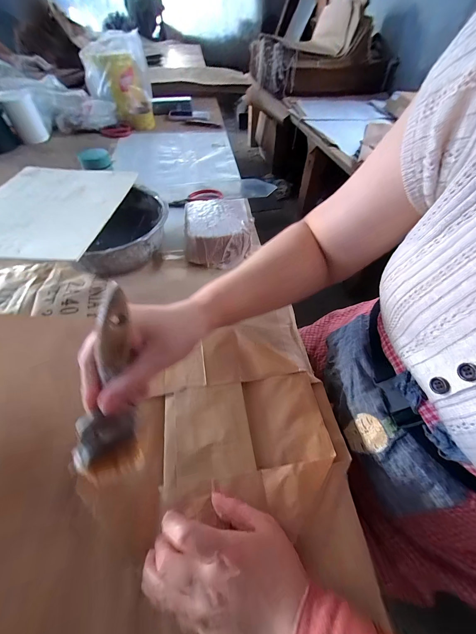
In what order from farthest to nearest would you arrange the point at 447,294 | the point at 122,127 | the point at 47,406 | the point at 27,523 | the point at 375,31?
1. the point at 375,31
2. the point at 122,127
3. the point at 47,406
4. the point at 27,523
5. the point at 447,294

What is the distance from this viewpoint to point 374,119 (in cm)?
137.4

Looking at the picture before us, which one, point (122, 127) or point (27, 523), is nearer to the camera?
point (27, 523)

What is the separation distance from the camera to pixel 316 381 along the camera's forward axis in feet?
1.04

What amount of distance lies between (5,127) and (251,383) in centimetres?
115.1

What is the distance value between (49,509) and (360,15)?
236.0 cm

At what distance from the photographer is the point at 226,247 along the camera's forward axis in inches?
17.05

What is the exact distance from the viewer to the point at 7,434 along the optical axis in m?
0.26

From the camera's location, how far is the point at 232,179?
687 millimetres

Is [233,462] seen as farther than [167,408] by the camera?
No

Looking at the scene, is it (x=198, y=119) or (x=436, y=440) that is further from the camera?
(x=198, y=119)

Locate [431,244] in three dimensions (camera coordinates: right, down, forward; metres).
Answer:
(0.156, -0.059, 0.200)

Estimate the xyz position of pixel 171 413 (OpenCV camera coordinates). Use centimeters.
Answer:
(-7.7, 11.3, 28.9)

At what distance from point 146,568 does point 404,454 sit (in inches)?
10.33

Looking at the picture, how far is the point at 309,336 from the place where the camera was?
47.5 cm

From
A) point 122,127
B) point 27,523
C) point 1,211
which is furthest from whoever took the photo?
point 122,127

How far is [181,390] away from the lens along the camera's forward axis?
303mm

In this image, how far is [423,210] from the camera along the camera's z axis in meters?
0.22

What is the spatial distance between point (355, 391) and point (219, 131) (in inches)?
38.51

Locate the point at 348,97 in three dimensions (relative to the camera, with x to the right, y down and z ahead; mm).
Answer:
(709, -1404, 1581)

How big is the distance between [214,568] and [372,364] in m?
0.25

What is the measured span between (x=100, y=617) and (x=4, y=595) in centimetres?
7.2

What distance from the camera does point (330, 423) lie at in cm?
29.1
